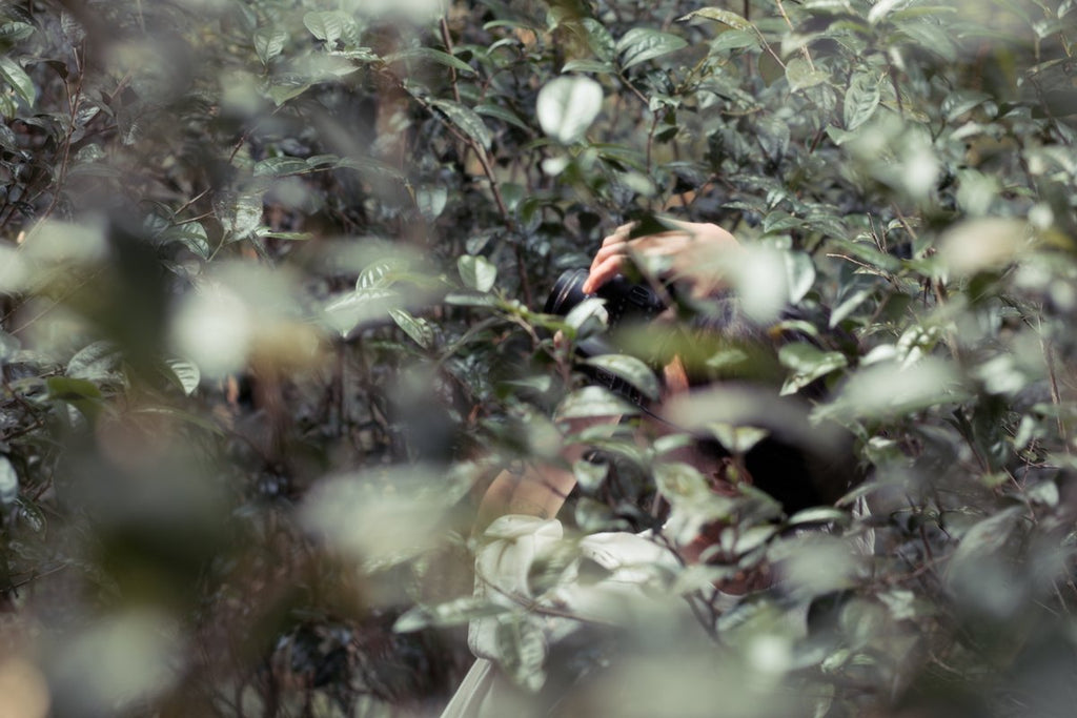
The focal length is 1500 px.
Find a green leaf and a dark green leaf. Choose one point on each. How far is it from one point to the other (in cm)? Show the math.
Green leaf: at (447, 614), depth ≈ 103.8 cm
Dark green leaf: at (646, 45), depth ≈ 151.1 cm
Offset across the image ≈ 52.0 cm
Depth offset = 151.1 − 103.8 = 47.3 cm
Straight-line distance = √(offset across the image² + depth offset²) = √(52.0² + 47.3²) = 70.3 cm
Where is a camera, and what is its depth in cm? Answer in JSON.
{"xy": [617, 314], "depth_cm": 127.9}
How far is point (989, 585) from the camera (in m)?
1.025
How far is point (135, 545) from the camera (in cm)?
103.8
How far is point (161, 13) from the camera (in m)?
1.742
